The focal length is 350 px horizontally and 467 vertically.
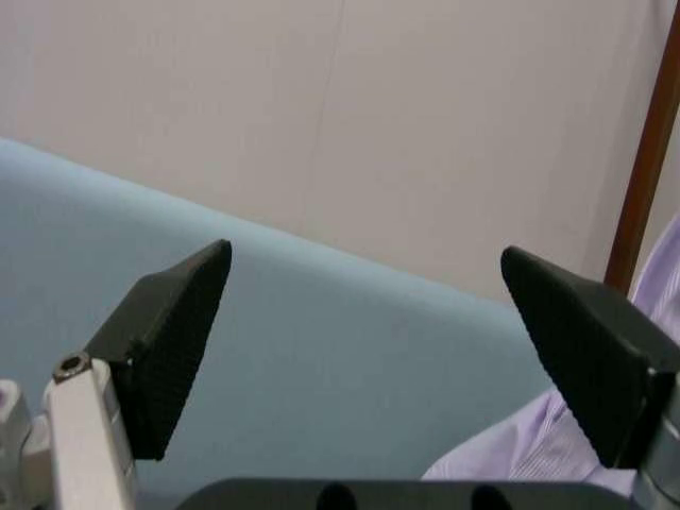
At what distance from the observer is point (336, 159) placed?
0.69 meters

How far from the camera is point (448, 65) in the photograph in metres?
0.71

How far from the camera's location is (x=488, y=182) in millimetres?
752

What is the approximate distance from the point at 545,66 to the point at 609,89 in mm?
175

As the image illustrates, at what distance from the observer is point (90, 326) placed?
1.878ft

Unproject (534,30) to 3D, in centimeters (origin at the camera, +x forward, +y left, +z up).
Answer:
(73.2, -42.7, 36.5)

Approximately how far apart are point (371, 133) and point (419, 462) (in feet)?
1.69

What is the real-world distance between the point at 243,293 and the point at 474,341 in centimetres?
46.6

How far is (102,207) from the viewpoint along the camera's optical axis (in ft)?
1.86

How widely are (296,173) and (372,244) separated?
19.2cm

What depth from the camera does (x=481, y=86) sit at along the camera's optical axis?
0.72m

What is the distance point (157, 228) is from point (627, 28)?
3.435 feet

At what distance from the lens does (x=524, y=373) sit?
0.72m

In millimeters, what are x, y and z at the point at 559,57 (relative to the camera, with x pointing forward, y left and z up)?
(751, -493, 329)

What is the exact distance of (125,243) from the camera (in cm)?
57.6

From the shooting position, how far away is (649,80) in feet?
2.60

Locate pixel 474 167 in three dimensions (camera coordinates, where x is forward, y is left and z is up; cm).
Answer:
(74.3, -29.9, 14.5)

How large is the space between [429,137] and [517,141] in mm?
210
